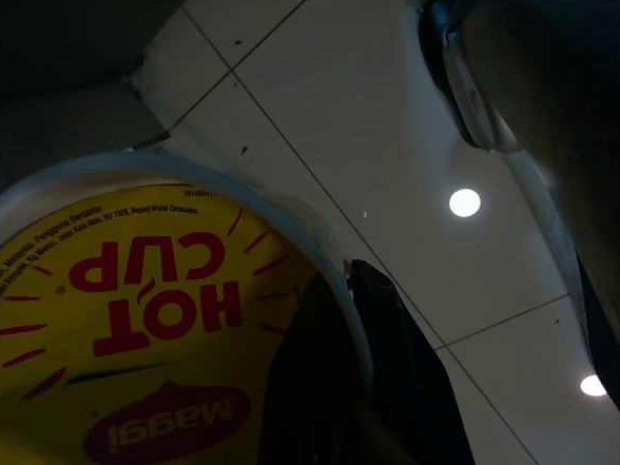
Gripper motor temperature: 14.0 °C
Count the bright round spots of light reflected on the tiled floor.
Two spots
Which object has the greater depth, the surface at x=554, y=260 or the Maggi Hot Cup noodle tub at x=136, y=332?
The surface at x=554, y=260
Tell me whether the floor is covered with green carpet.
No, it's tiled.
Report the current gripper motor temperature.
14.0 °C
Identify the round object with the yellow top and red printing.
It is a Maggi Hot Cup instant noodle cup.
